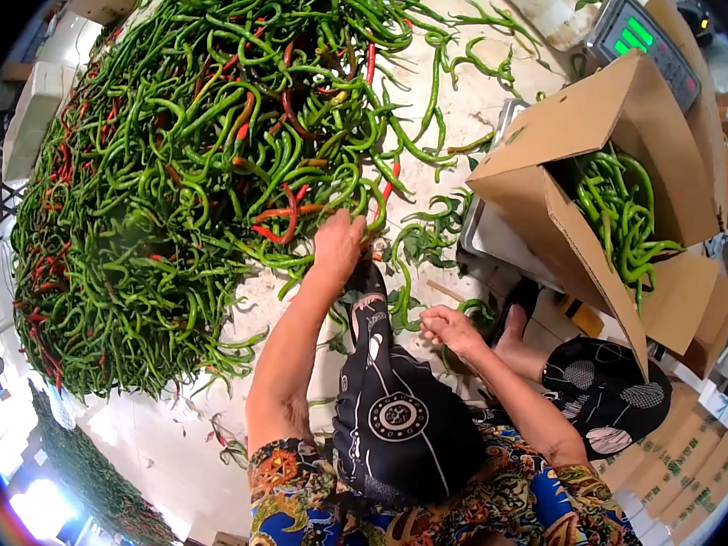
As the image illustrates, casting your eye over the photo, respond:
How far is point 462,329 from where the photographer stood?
1.388ft

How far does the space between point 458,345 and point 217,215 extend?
51.5 centimetres

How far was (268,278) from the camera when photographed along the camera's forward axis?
60.0cm

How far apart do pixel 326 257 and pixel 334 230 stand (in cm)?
4.8

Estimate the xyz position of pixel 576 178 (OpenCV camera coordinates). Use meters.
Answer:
(0.272, -0.124, 0.266)

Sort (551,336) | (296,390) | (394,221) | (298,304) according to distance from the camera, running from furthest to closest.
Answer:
1. (551,336)
2. (394,221)
3. (298,304)
4. (296,390)

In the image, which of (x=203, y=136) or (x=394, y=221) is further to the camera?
(x=394, y=221)

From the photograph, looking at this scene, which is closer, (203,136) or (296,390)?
(296,390)

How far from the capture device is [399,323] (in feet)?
2.01

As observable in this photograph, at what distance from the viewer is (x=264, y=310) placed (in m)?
0.62

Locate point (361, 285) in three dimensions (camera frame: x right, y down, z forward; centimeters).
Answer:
(-0.5, 2.6, 56.2)

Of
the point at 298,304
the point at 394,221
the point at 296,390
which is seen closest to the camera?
the point at 296,390

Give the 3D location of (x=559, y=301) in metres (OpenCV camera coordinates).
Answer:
(0.483, 0.069, 0.566)

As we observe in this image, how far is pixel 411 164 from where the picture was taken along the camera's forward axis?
53.4 cm

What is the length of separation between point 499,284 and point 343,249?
1.267 ft

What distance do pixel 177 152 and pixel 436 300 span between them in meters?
0.61

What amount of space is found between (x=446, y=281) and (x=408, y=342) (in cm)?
16.6

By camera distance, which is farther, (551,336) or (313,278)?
(551,336)

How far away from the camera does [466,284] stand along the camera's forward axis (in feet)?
1.93

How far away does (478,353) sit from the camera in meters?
0.39

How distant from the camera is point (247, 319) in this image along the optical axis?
0.63 m

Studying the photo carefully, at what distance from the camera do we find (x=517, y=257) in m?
0.48

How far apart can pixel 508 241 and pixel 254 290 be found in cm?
55.2
